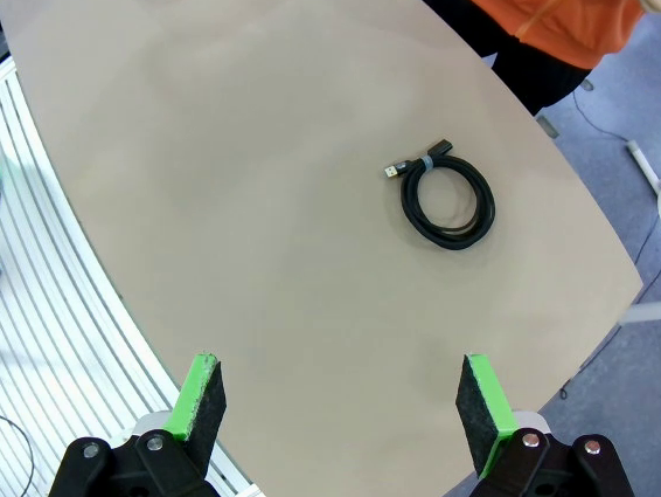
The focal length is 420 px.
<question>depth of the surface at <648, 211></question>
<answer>153.5 cm</answer>
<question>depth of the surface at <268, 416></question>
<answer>45.5 cm</answer>
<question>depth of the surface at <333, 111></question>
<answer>53.7 cm</answer>
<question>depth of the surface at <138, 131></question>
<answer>51.4 cm</answer>
